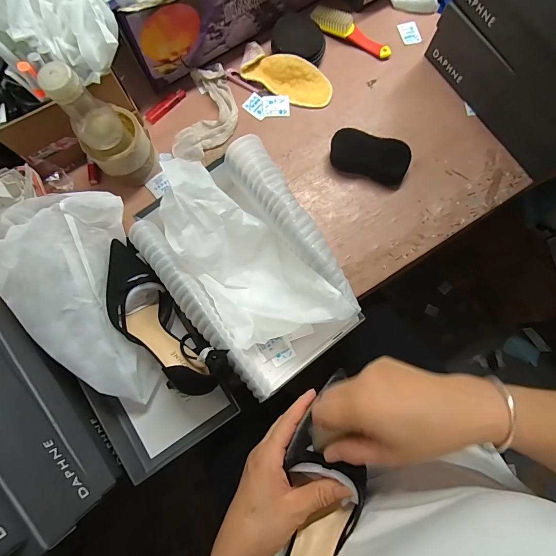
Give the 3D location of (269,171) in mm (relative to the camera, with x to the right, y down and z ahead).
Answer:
(-12, -144, 445)

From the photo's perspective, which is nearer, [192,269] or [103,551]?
[192,269]

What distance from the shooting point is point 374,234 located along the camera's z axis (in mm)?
532

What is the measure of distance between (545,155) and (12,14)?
29.76 inches

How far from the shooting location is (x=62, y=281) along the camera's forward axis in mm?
427

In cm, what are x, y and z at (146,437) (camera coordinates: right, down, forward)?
(-18.5, 22.6, 46.5)

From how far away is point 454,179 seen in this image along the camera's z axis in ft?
1.811

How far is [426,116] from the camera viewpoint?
1.884 feet

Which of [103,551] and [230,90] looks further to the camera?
[103,551]

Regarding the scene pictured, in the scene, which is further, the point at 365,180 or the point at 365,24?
the point at 365,24

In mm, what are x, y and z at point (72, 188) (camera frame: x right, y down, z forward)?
(-338, -147, 541)

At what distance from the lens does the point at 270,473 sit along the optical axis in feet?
0.955

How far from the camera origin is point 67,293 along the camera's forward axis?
1.403 feet

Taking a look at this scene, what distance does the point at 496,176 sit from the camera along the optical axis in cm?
55.0

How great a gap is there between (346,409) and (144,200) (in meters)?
0.481

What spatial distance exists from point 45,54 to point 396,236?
0.544 m

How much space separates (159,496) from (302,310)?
1222mm

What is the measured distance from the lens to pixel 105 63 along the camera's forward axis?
448 mm

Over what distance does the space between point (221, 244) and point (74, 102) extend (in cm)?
24.1

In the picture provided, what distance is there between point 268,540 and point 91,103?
0.513 meters

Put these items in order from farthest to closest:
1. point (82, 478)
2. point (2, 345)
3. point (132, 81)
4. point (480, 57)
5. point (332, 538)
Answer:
point (132, 81), point (480, 57), point (2, 345), point (82, 478), point (332, 538)

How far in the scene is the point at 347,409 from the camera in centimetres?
25.7

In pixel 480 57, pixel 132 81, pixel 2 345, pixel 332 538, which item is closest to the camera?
pixel 332 538
